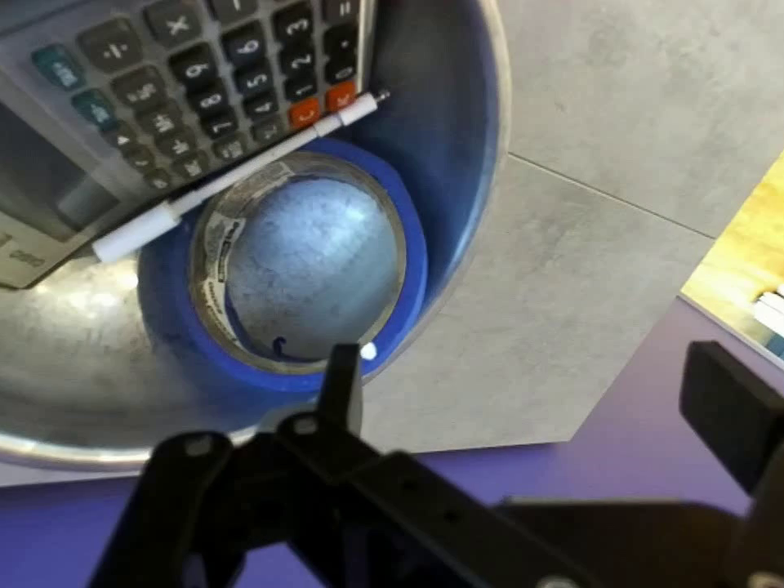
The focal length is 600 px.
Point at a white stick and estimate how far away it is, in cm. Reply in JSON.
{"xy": [236, 174], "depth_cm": 21.5}
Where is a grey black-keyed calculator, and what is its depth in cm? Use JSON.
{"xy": [119, 114], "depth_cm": 15.3}
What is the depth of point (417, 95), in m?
0.21
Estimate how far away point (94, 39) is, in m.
0.12
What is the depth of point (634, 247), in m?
0.42
